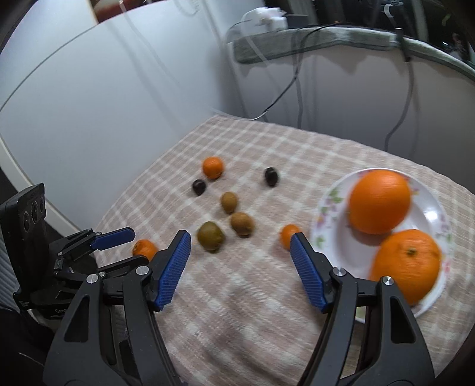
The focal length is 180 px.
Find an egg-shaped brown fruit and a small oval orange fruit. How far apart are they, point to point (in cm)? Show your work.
Egg-shaped brown fruit: pixel (241, 223), depth ≈ 20.7 cm
Small oval orange fruit: pixel (213, 166), depth ≈ 29.2 cm
Difference across the image ≈ 8.6 cm
Depth difference = 29.2 - 20.7 = 8.5 cm
Straight-line distance = √(difference across the image² + depth difference²) = √(8.6² + 8.5²) = 12.1 cm
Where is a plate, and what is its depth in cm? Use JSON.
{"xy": [352, 249], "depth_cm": 15.8}
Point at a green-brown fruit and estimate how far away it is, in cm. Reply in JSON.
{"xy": [211, 237], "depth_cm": 20.2}
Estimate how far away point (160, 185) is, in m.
0.34
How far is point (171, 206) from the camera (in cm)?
29.1
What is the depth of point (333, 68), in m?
0.31
